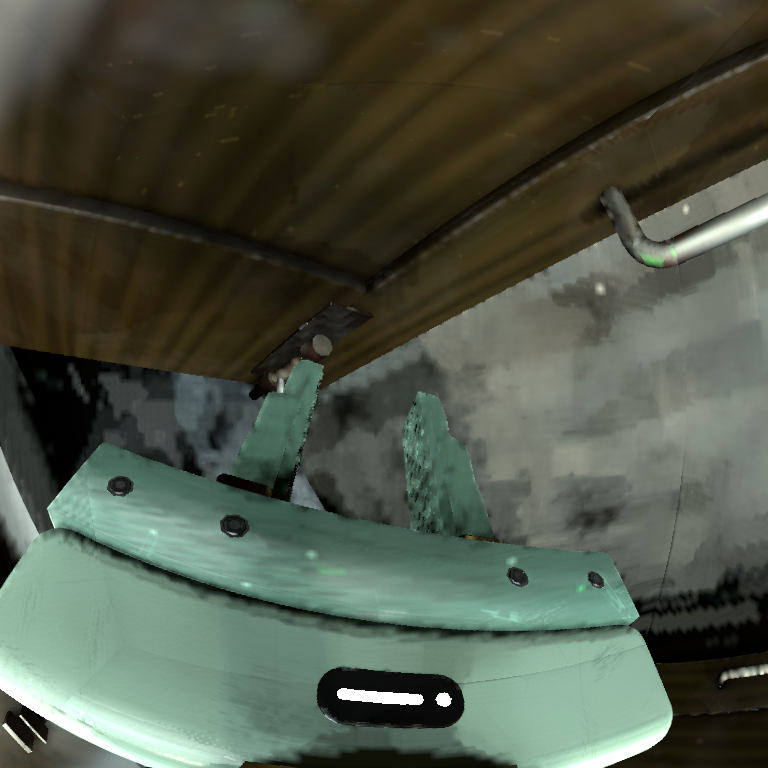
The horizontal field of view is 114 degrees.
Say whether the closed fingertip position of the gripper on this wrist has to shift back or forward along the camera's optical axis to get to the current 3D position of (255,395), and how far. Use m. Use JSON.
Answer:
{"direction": "forward", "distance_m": 0.129}

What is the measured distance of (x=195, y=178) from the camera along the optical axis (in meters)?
0.11

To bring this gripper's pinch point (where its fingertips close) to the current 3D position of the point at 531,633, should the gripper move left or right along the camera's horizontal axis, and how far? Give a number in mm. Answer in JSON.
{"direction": "right", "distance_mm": 32}

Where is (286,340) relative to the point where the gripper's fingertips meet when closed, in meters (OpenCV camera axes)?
(-0.050, -0.032, 0.071)

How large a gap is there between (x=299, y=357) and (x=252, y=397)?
0.08m

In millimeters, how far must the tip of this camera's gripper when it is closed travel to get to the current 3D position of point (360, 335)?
87

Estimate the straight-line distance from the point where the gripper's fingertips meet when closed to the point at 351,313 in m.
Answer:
0.07

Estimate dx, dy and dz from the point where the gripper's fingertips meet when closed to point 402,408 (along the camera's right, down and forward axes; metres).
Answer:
(0.051, 0.052, 0.755)

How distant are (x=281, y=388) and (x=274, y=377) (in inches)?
0.42

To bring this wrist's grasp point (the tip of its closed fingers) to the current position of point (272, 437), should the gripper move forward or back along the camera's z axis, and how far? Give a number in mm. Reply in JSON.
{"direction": "back", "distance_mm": 56}

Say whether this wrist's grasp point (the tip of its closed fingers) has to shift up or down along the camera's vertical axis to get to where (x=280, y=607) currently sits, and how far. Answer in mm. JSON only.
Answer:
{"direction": "down", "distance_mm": 25}

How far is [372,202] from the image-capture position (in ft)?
0.45

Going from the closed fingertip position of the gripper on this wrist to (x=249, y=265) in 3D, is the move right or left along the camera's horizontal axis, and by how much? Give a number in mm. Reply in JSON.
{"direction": "left", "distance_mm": 50}

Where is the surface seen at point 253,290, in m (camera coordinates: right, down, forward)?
(-0.062, -0.044, 0.172)

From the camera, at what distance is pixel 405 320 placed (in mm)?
219

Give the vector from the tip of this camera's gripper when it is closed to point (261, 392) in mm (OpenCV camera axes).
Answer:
(-83, 0, 123)

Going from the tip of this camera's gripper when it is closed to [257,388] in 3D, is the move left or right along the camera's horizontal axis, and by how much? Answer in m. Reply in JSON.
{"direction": "left", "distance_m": 0.086}

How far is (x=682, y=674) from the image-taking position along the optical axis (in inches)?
8.72

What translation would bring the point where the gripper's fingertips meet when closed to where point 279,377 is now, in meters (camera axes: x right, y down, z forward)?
(-0.062, -0.010, 0.099)
